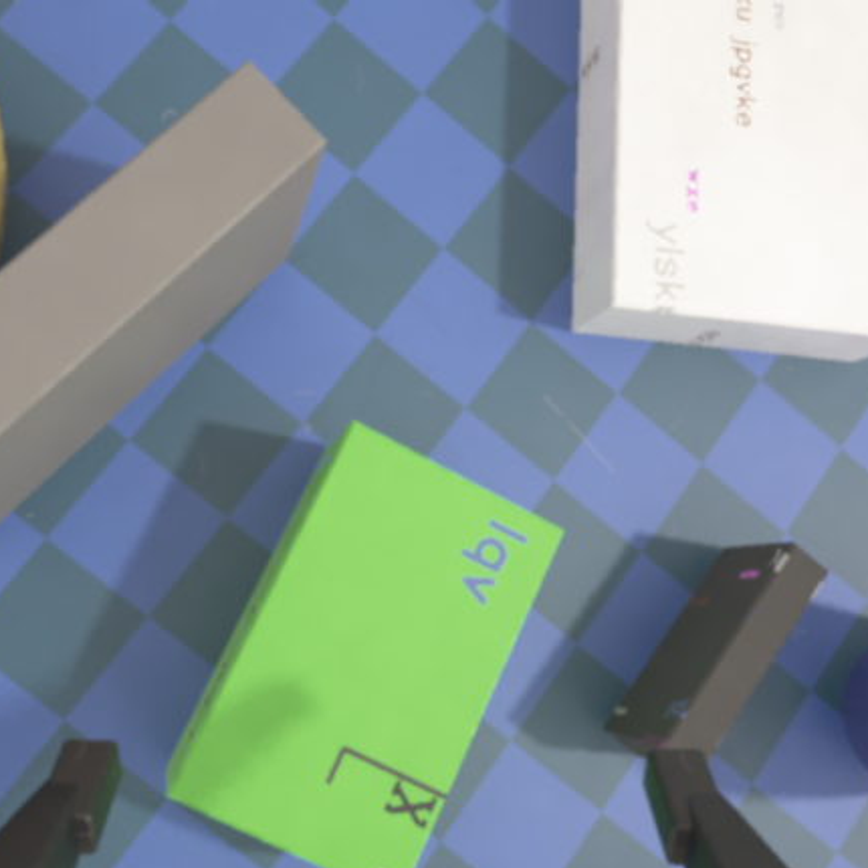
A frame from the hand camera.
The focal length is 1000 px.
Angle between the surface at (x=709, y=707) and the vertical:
90 degrees
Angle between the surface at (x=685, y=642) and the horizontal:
90 degrees
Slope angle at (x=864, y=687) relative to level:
82 degrees
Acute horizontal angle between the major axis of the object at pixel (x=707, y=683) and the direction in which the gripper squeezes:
53 degrees
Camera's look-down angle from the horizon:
73 degrees
